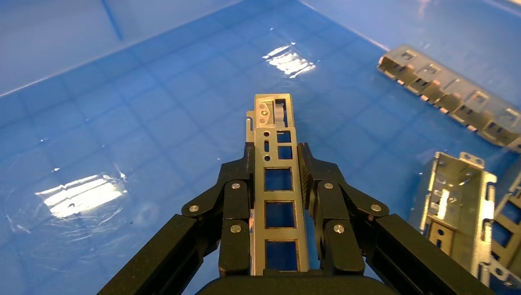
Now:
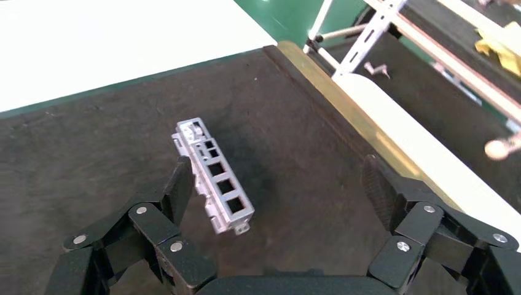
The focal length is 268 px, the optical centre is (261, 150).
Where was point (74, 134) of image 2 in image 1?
out of view
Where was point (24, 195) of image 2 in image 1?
out of view
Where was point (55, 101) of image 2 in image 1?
out of view
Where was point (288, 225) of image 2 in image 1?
out of view
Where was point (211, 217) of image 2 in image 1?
out of view
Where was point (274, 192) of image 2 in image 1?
out of view
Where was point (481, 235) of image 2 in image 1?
on the gripper
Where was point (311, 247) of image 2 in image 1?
out of view
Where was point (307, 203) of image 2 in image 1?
out of view
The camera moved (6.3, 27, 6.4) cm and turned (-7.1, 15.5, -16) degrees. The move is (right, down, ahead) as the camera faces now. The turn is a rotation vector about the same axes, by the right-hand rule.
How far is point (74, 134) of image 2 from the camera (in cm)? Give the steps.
In image 1: out of view, so can't triangulate
Depth by eye ≈ 26.0 cm
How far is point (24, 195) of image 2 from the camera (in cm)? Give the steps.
In image 1: out of view, so can't triangulate
Depth by eye ≈ 22.2 cm
